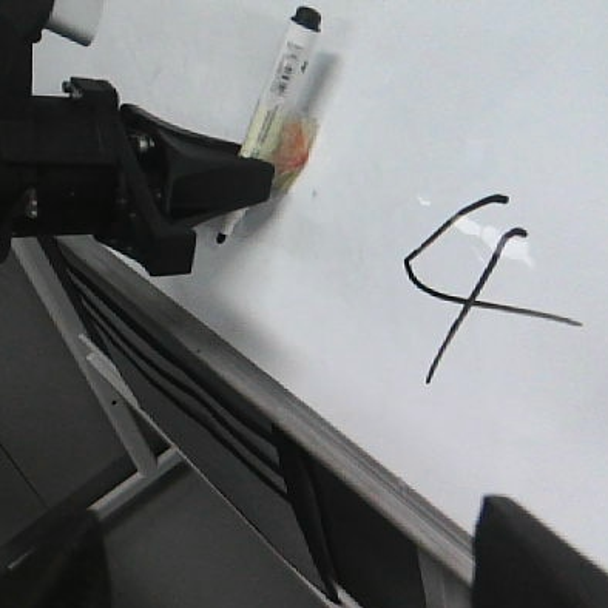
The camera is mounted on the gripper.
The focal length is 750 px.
Measured along the approach axis, the fingertips are short of the marker by 30.4 cm.
